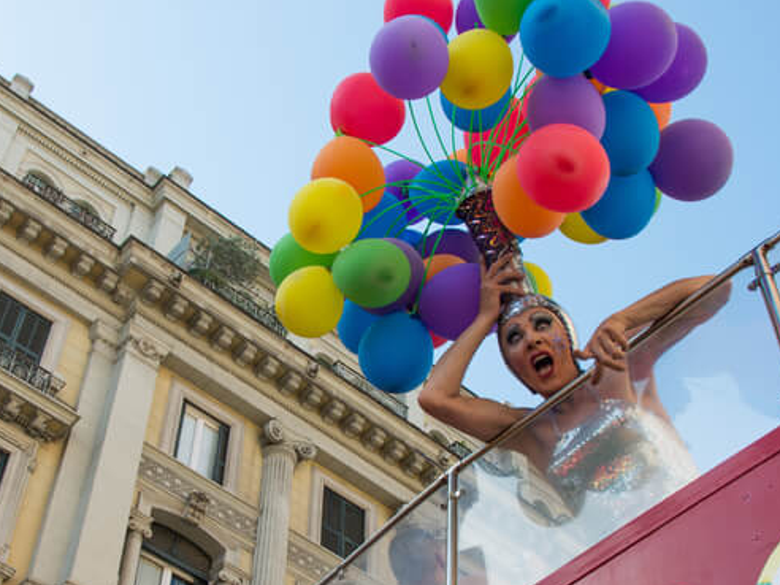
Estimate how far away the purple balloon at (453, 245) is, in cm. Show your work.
Opposite edges: (419, 247), (479, 255)
Physical span ~ 37.0 cm
Span in the image = sqrt((479 - 419)**2 + (255 - 247)**2) = 61 px
Focal length ~ 1100 px
Depth = focal length * physical span / span in the image = 1100 * 37.0 / 61 = 667.2 cm
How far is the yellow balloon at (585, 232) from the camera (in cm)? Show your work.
Opposite edges: (565, 215), (598, 244)
Physical span ~ 27.4 cm
Span in the image = sqrt((598 - 565)**2 + (244 - 215)**2) = 44 px
Depth = focal length * physical span / span in the image = 1100 * 27.4 / 44 = 685.0 cm
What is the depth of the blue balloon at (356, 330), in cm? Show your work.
Opposite edges: (364, 308), (343, 346)
Physical span ~ 25.7 cm
Span in the image = sqrt((364 - 343)**2 + (346 - 308)**2) = 43 px
Depth = focal length * physical span / span in the image = 1100 * 25.7 / 43 = 657.4 cm
